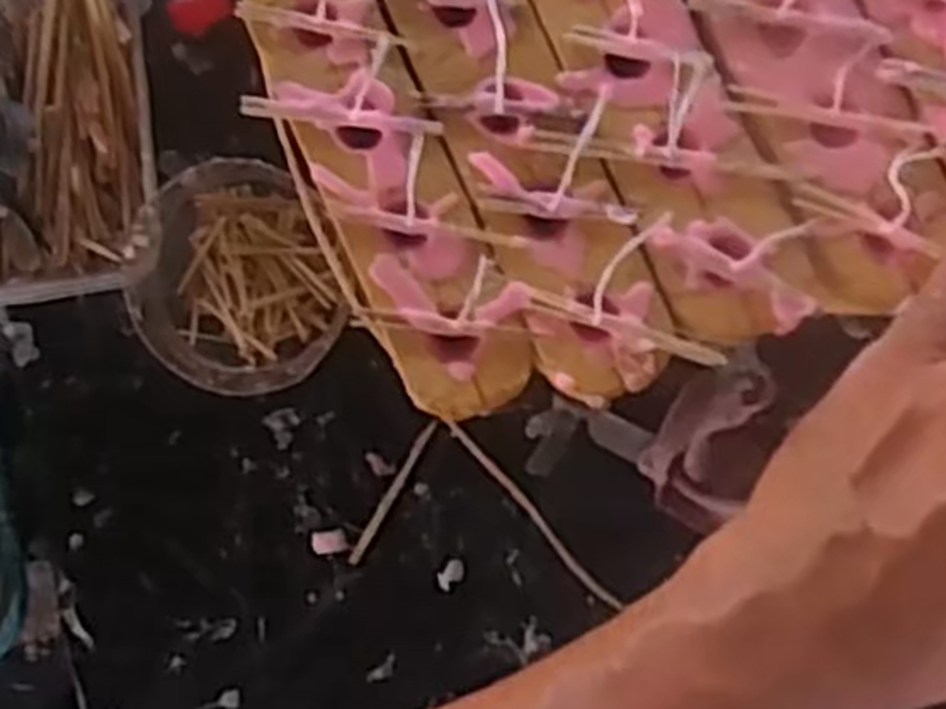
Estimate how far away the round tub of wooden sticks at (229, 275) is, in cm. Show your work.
Opposite edges: (237, 158), (237, 397)
Actual size ~ 11.4 cm
Size in pixels = 397 - 158 = 239 px
Focal length ~ 1180 px
Distance = focal length * actual size / size in pixels = 1180 * 11.4 / 239 = 56.3 cm
